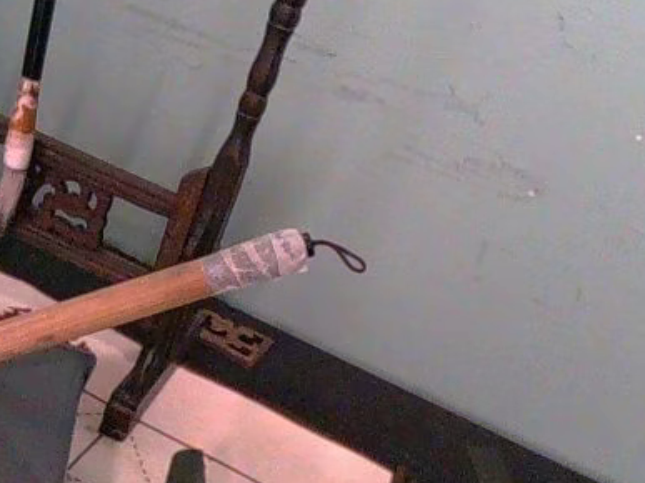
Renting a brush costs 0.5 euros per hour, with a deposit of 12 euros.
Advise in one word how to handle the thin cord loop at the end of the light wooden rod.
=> Gently
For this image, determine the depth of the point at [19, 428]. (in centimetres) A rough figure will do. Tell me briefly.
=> About 21 centimeters.
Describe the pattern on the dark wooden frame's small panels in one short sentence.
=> The panels have carved, openwork shapes cut into the wood.
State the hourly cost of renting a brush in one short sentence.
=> Renting a brush costs 0.5 euros per hour.
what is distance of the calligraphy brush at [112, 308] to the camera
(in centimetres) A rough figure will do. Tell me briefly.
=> 21 centimeters from the camera.
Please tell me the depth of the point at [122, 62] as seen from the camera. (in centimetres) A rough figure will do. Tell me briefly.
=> Maybe 42 centimeters.
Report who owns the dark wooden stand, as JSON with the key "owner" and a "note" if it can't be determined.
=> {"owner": null, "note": "The photo can't show who owns the stand."}
